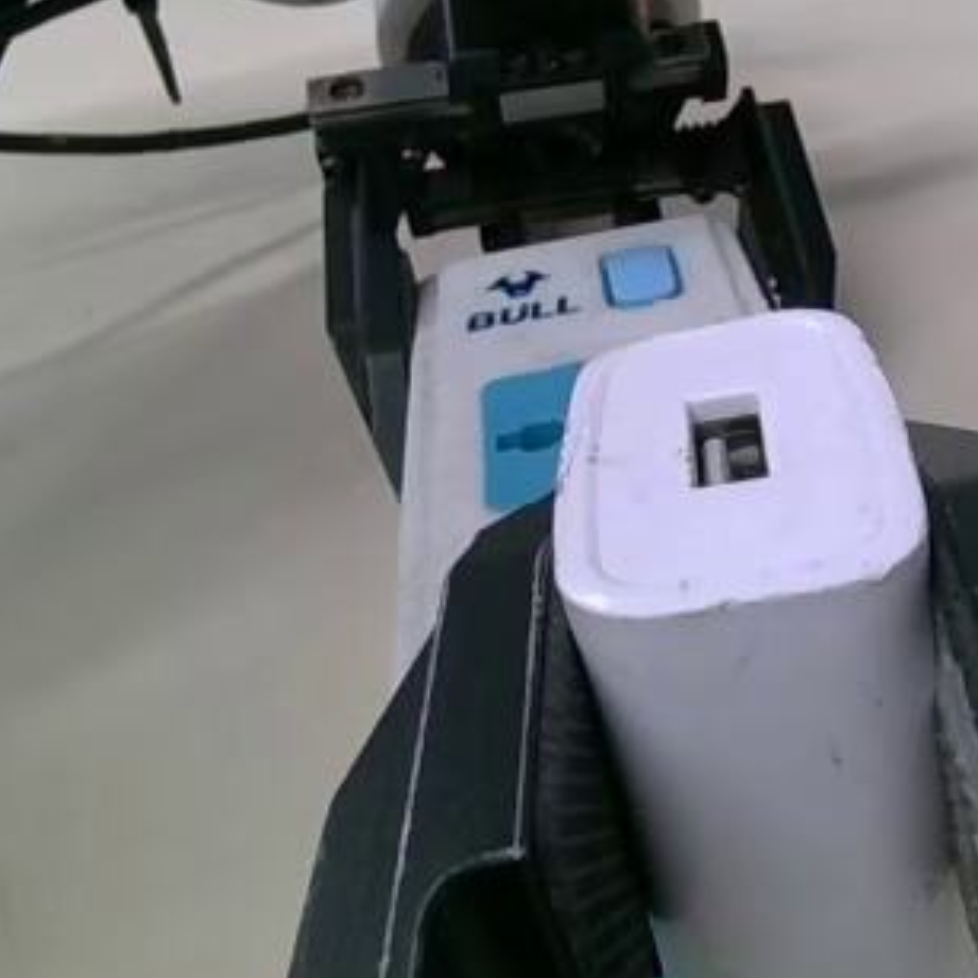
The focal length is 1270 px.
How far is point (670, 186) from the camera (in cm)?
23.3
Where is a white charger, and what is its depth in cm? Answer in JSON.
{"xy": [762, 645], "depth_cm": 7.0}
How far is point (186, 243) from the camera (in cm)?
33.7
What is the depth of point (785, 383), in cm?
8.6
